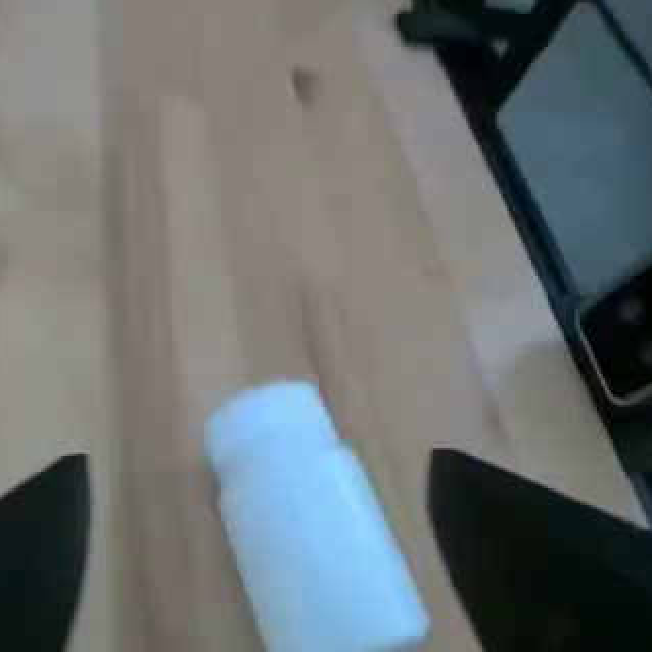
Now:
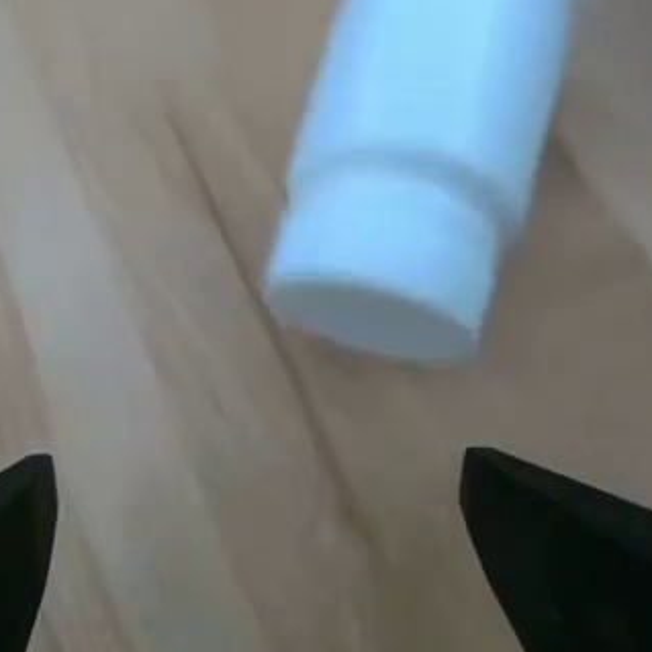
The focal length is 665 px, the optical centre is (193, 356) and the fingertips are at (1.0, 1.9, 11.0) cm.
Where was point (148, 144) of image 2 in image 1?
[284, 300]
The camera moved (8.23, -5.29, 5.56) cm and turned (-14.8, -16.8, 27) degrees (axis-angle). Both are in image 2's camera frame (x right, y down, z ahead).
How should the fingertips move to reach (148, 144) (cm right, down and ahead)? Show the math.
Same point in image 1: (284, 300)
Lens distortion: small
Without the rotation = (284, 300) rotated by (14.8, 16.8, -27) degrees = (418, 20)
Disparity in x = 418 - 148 = 270 px
Pixels from centre = 418 - 193 = 225 px
Depth = (focal length * move right - pixels from centre * move ahead) / disparity = (665 * 8.23 - 225 * 5.56) / 270 = (5472.95 - 1251) / 270 = 4221.95 / 270 = 15.6 cm
Right of the camera = (x - centre x) * depth / focal length = (148 - 193) * 15.6 / 665 = -1.1 cm
Down from the camera = (y - centre y) * depth / focal length = (144 - 356) * 15.6 / 665 = -5.0 cm
Offset = (right, down, depth) - fingertips = (-1.1, -5.0, 15.6) - (1.0, 1.9, 11.0) = (-2.1, -6.9, 4.6) cm
Between the fingers? no
